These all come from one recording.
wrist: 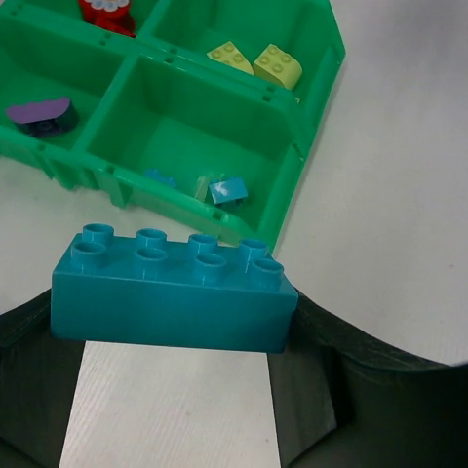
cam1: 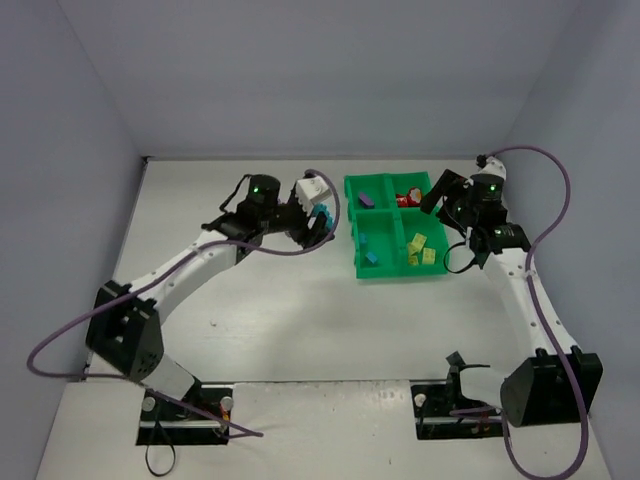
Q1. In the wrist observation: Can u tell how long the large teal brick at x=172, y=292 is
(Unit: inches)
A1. 2.5 in

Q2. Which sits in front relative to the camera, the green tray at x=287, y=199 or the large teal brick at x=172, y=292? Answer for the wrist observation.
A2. the large teal brick

